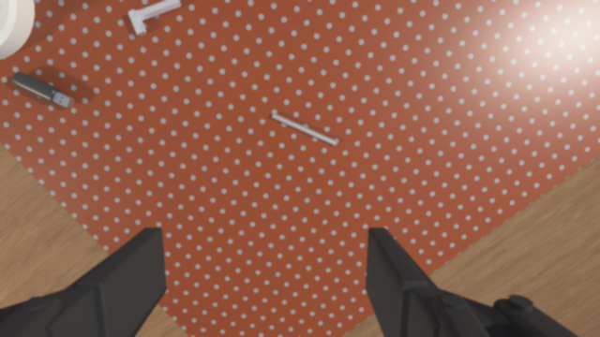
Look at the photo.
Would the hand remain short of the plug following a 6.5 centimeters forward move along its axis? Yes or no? Yes.
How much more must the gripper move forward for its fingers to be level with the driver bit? Approximately 16.9 centimeters.
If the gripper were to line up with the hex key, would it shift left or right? Left.
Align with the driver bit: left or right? Right.
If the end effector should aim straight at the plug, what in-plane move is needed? 19.0 centimeters to the left and 6.9 centimeters up.
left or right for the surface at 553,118 Right.
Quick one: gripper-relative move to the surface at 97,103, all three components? 15.4 centimeters to the left, 5.8 centimeters up and 17.2 centimeters forward.
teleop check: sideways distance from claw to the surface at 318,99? 3.1 centimeters to the right.
